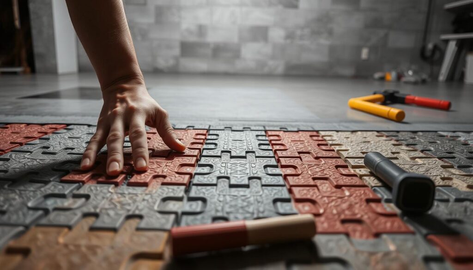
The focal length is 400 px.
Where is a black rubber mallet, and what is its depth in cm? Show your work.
Pixel: (403, 184)
Edge pixels: (365, 154), (431, 207)
Size in pixels = sqrt((431 - 365)^2 + (207 - 154)^2) = 85 px
True size ≈ 10.3 cm
Distance from the camera = focal length * true size / size in pixels = 400 * 10.3 / 85 = 48.5 cm
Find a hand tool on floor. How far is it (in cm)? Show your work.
Pixel: (241, 233)
Edge pixels: (172, 242), (315, 225)
Size in pixels = sqrt((315 - 172)^2 + (242 - 225)^2) = 144 px
True size ≈ 15.1 cm
Distance from the camera = focal length * true size / size in pixels = 400 * 15.1 / 144 = 41.9 cm
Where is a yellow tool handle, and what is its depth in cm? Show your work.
Pixel: (376, 107)
Edge pixels: (350, 99), (405, 116)
Size in pixels = sqrt((405 - 350)^2 + (116 - 99)^2) = 58 px
True size ≈ 16.1 cm
Distance from the camera = focal length * true size / size in pixels = 400 * 16.1 / 58 = 111.0 cm
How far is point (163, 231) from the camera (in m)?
0.446
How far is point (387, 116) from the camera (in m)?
1.028
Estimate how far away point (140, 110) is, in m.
0.651
